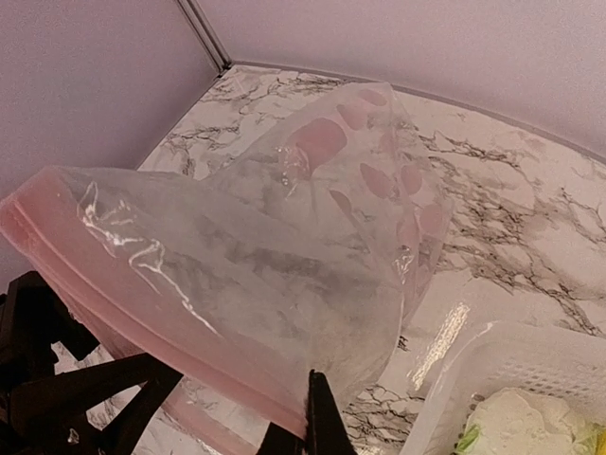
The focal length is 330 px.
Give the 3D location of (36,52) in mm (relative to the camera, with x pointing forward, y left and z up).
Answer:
(388, 451, 300)

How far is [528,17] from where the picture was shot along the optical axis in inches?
9.64

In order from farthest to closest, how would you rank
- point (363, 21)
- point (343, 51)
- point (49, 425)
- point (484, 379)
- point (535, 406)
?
point (343, 51), point (363, 21), point (484, 379), point (535, 406), point (49, 425)

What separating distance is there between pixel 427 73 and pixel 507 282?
1.010 ft

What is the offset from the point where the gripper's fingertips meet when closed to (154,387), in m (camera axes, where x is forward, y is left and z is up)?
(0.029, 0.063, -0.019)

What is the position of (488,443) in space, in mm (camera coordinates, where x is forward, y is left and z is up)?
(167, -137, -155)

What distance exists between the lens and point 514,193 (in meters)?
0.315

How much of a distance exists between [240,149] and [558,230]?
0.449 m

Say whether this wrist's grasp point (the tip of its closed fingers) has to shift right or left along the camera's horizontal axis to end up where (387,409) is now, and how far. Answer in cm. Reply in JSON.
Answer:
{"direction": "right", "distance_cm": 8.5}

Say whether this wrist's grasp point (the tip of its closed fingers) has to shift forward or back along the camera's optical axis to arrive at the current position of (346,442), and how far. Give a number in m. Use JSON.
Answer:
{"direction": "back", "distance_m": 0.034}

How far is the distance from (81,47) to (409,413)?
732 mm

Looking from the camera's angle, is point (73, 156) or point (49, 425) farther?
point (73, 156)

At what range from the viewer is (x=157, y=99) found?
624mm

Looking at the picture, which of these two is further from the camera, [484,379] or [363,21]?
[363,21]

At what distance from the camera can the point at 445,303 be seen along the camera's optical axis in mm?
291

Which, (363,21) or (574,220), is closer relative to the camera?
(574,220)

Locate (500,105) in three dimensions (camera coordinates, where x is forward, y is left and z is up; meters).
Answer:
(0.367, -0.282, 0.163)

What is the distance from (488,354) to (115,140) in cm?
69.3

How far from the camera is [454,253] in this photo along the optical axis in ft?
1.020

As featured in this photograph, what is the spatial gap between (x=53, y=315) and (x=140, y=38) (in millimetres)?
599

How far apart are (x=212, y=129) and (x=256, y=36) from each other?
0.212 meters

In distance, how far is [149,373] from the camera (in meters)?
0.118

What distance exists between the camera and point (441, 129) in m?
0.390

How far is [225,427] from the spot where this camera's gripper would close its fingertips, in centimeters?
27.0

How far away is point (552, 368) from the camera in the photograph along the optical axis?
0.550ft

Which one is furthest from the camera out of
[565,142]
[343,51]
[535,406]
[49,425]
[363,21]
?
[343,51]

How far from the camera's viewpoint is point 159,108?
0.638 m
